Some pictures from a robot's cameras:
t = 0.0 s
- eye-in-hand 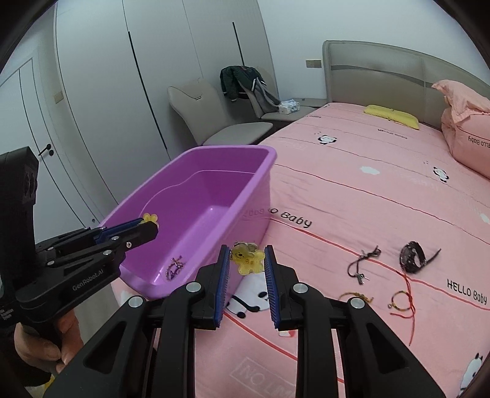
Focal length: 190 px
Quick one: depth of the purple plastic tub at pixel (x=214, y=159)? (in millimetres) Roughly 462 millimeters.
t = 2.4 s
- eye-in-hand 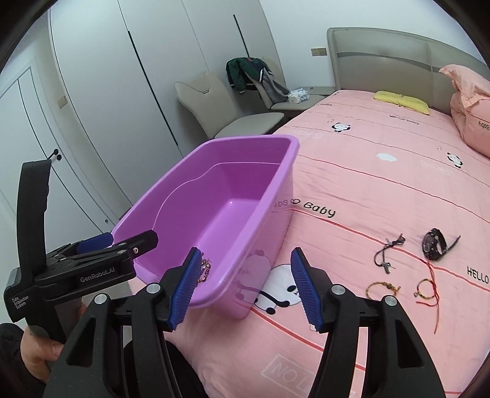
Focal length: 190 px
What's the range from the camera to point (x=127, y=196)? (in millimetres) Roughly 1096 millimeters.
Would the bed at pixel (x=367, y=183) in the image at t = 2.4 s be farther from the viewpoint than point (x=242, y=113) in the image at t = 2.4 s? No.
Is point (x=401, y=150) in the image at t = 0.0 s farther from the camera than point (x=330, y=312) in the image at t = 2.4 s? Yes.
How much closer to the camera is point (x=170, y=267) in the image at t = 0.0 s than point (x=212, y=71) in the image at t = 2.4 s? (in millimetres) 788 millimeters.
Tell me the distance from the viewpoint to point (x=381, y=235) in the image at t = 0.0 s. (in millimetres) Roughly 366 millimeters.
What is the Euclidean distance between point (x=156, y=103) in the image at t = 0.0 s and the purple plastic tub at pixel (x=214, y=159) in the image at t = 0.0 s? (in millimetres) Roughly 989 millimeters.
